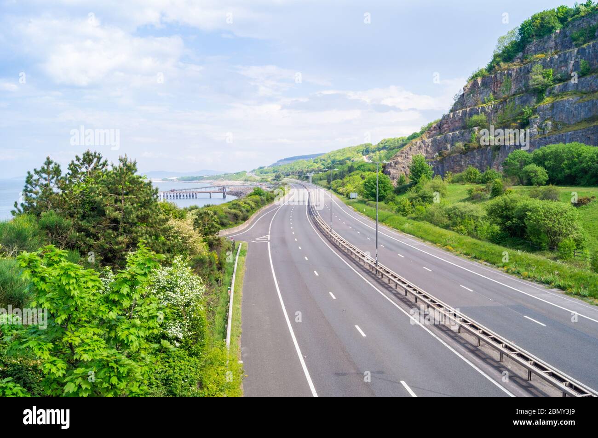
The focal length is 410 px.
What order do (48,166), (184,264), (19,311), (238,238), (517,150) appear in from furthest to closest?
1. (517,150)
2. (238,238)
3. (48,166)
4. (184,264)
5. (19,311)

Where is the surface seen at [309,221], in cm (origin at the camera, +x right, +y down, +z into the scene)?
(183, 41, 7206)

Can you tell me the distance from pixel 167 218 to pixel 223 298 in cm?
697

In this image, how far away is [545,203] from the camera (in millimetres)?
40906

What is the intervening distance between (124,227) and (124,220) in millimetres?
439

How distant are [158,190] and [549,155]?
6578 centimetres

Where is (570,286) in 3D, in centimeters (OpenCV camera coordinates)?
(1825, 454, 2738)

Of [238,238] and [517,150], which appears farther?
[517,150]

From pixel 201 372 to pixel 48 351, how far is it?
663 centimetres

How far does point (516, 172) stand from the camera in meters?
72.7

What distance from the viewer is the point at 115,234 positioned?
24859 mm

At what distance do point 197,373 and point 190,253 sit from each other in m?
18.0

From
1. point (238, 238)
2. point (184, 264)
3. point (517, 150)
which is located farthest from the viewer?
point (517, 150)

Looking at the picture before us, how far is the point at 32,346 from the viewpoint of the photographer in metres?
7.93

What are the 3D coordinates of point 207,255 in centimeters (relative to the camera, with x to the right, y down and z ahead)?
(-740, 294, 3300)

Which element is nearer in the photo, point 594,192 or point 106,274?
point 106,274

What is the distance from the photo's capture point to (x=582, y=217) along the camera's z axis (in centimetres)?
4791

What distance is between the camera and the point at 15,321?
8945 mm

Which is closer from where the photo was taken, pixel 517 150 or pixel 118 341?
pixel 118 341

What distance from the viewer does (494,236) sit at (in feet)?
152

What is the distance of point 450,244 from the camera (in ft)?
147

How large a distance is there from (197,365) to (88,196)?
17023mm

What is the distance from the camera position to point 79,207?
85.0 feet
